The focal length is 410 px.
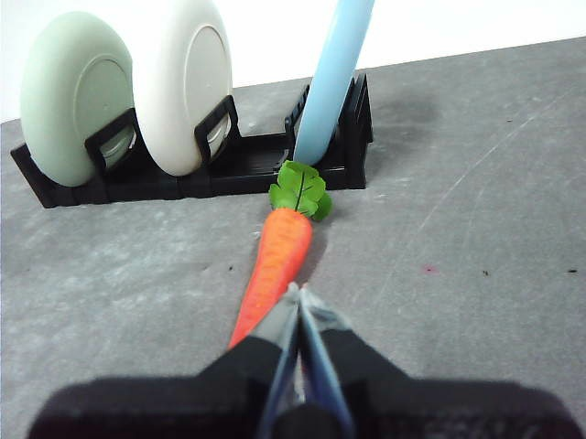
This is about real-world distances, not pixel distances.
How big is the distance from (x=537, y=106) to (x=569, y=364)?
350mm

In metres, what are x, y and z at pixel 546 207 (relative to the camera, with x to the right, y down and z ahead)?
(0.194, -0.009, 0.328)

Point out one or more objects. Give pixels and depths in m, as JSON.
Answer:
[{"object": "carrot", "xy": [277, 262], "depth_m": 0.295}]

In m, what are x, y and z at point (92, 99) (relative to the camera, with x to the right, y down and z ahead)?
(-0.224, -0.129, 0.448)

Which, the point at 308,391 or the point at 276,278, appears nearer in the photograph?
the point at 308,391

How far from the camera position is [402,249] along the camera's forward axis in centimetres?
32.2

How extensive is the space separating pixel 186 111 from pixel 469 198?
0.889 feet

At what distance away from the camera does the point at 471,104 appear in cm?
51.3

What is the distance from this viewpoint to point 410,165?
1.390 ft

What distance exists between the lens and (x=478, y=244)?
12.18 inches

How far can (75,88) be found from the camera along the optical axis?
1.371 feet

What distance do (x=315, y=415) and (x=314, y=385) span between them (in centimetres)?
2.0

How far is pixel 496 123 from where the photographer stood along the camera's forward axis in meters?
0.460

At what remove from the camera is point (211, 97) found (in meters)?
0.444

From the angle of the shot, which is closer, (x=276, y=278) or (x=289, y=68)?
(x=276, y=278)

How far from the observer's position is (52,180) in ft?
1.634

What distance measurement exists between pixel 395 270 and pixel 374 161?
6.86 inches

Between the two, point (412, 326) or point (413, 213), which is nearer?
point (412, 326)
